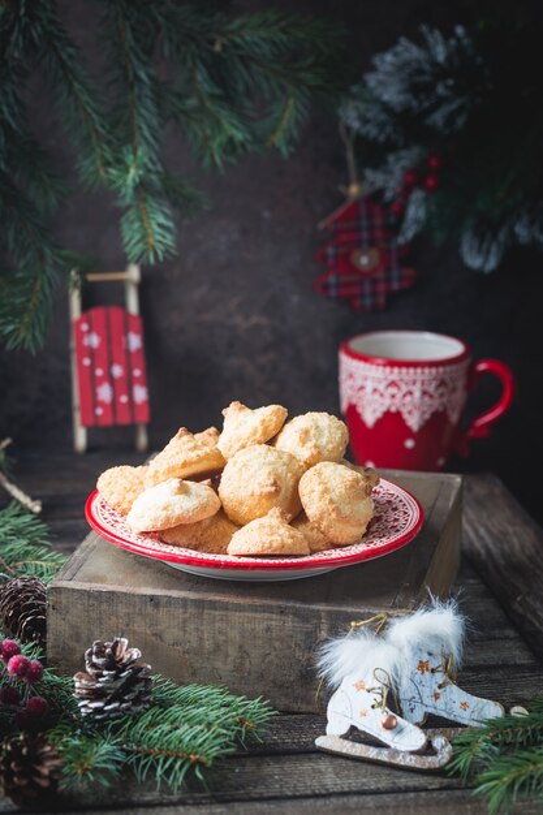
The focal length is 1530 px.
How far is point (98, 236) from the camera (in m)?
1.22
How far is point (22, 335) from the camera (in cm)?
98.6
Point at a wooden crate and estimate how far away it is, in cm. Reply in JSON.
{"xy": [246, 613], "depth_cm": 83.0}
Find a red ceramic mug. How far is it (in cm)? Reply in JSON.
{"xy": [413, 397], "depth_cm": 112.6}
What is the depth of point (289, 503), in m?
0.86
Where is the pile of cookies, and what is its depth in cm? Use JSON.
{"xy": [250, 486], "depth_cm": 84.6}
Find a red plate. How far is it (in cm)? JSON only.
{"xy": [228, 566], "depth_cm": 81.7}
